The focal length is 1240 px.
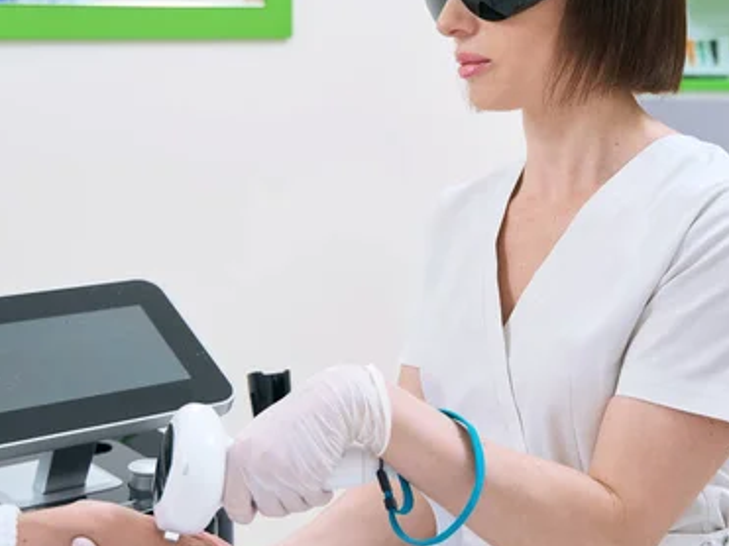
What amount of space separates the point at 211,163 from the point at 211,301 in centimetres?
27

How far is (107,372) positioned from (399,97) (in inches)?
49.7

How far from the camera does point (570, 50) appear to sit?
1382 mm

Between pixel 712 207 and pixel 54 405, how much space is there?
0.74 metres

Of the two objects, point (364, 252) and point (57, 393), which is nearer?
point (57, 393)

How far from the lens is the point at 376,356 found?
261cm

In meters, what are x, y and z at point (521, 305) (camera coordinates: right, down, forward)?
(0.18, 0.04, 1.39)

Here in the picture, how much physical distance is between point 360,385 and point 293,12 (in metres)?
1.42

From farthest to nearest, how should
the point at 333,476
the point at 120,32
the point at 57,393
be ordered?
1. the point at 120,32
2. the point at 57,393
3. the point at 333,476

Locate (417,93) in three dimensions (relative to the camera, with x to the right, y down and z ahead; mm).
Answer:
(109, -370, 2553)

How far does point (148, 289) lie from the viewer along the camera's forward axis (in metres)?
1.55

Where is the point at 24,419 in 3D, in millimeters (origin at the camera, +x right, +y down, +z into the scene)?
(-368, 158, 1332)

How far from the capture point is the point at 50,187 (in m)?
2.18

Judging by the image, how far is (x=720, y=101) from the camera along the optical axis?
2.84 m

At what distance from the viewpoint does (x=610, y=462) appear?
1231 millimetres

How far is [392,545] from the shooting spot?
1.50 meters

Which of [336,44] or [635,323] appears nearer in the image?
[635,323]

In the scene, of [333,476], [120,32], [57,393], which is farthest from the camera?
[120,32]

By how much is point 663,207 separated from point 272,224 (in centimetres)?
122

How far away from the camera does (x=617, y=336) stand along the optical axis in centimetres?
130

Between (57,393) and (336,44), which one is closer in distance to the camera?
(57,393)

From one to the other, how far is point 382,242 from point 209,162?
0.43 m

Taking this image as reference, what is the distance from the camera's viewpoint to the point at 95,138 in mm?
2216
